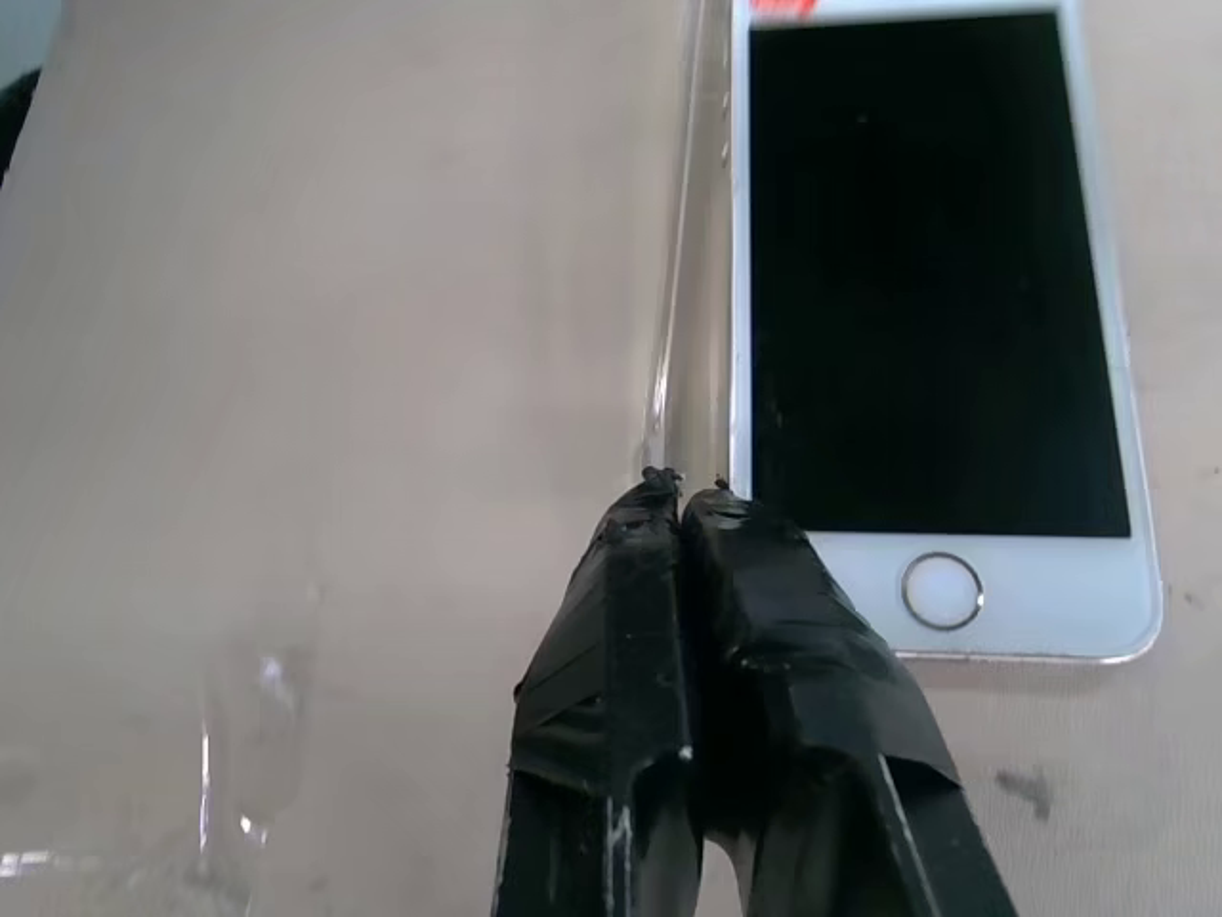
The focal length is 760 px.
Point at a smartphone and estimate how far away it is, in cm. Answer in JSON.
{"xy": [969, 533], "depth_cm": 10.5}
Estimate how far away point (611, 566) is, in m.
0.072
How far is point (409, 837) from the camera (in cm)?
10.5
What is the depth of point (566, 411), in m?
0.122
